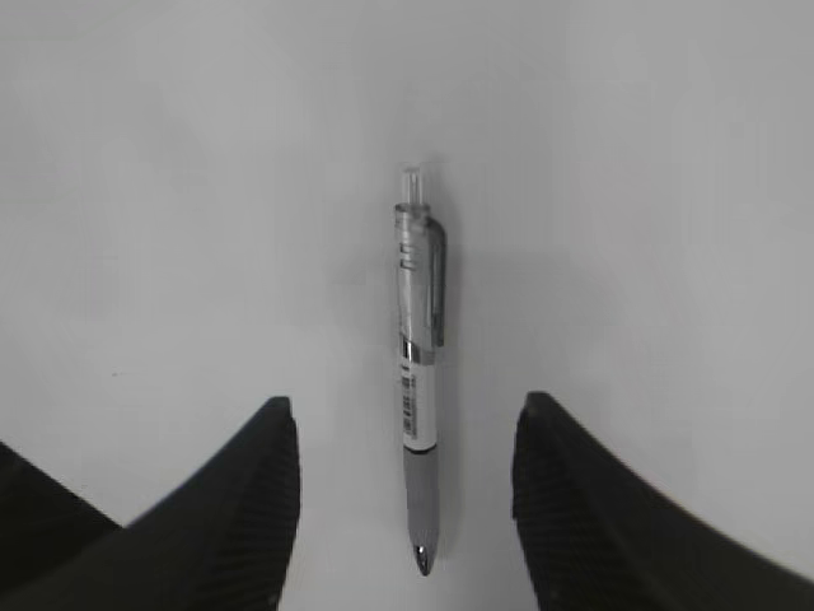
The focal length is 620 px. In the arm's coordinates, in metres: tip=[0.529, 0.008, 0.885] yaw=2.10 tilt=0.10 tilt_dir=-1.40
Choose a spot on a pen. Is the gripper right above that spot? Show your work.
Pen: pixel (420, 234)
Spot straight below the gripper: (422, 266)
Gap right in the image ~ 0.000 m
Gap up in the image ~ 0.009 m
Image right, in the arm's axes = (cos(yaw), sin(yaw)) = (cos(2.10), sin(2.10)) = (-0.505, 0.863)
Image up, in the arm's axes = (-sin(yaw), cos(yaw)) = (-0.863, -0.505)
Move = gap right * image right + gap up * image up = 0.000 * (-0.505, 0.863) + 0.009 * (-0.863, -0.505) = (-0.008, -0.005) m
Target = tip + move = (0.529, 0.008) + (-0.008, -0.005) = (0.521, 0.003) m
Distance to move = sqrt((-0.008)**2 + (-0.005)**2) = 0.009 m
Lined up (within 0.02 m)? 0.009 < 0.02, so yes
